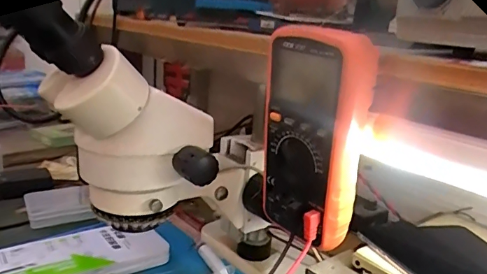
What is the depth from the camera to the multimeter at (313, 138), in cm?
36.6
